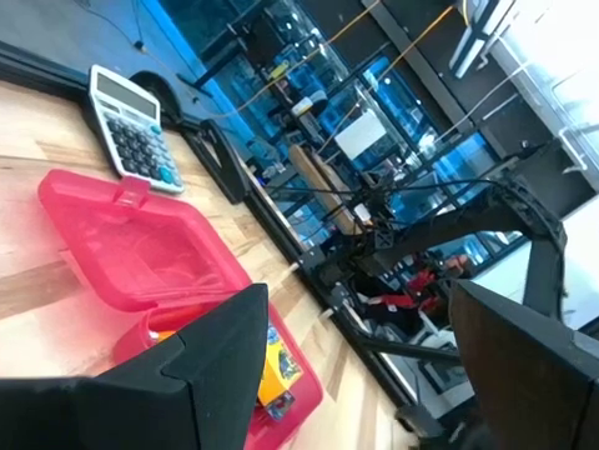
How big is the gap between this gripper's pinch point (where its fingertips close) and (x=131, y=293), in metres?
0.263

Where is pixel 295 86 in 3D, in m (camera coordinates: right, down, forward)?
(-0.034, -1.236, 3.643)

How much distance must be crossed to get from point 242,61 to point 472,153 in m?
2.267

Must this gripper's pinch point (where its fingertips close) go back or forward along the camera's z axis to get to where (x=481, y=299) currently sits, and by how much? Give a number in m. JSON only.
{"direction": "back", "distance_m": 0.020}

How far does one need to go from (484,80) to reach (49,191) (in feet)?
13.229

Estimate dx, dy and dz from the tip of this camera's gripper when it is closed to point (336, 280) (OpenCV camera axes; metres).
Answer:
(0.055, 0.085, 0.656)

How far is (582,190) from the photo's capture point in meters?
3.676

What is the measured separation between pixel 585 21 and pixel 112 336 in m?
3.774

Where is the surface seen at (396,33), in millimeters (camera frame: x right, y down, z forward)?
(889, -1753, 3656)

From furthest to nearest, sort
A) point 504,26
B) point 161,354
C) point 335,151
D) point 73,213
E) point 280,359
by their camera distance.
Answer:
point 504,26, point 335,151, point 280,359, point 73,213, point 161,354

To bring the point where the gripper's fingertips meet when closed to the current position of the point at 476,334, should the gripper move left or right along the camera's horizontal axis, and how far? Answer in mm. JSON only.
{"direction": "right", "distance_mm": 23}

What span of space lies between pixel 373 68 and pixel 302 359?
3649 mm

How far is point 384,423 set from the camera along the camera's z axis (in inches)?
25.34

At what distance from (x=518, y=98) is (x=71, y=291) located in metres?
4.146

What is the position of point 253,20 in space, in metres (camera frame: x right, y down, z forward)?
(-0.407, -1.847, 3.690)

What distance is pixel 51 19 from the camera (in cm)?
254.6

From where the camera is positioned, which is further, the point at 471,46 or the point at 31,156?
the point at 471,46

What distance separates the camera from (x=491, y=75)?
3623 millimetres

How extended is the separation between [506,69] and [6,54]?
4059 millimetres

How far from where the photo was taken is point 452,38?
3.571 m

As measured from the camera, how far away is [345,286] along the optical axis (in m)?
0.798

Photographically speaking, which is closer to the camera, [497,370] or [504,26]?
[497,370]

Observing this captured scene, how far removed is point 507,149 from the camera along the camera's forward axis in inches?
143.00

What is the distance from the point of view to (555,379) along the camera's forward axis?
2.46 inches

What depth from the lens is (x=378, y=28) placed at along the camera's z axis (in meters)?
3.673

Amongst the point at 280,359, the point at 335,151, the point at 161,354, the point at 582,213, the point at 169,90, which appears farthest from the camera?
the point at 582,213
